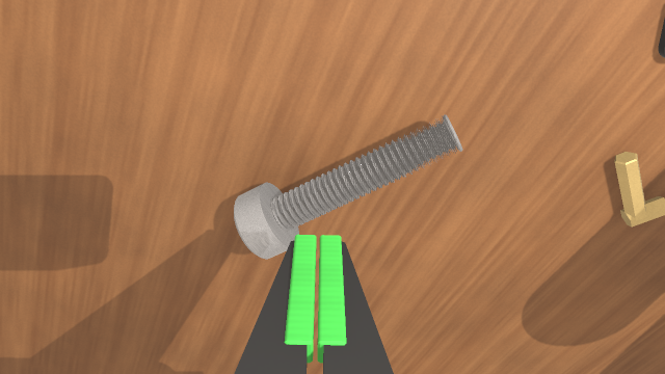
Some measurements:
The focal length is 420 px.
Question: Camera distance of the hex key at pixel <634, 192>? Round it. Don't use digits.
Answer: Eighteen centimetres.

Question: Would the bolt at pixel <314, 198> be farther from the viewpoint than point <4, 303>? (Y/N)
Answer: N.

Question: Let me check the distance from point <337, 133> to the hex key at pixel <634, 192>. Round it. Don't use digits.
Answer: Thirteen centimetres.

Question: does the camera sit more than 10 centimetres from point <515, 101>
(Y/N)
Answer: Y.

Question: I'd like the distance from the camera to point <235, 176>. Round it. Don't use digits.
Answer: Nineteen centimetres.

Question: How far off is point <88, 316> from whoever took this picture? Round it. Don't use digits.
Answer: Twenty-three centimetres.

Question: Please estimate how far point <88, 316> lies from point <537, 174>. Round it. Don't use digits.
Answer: Twenty-five centimetres.

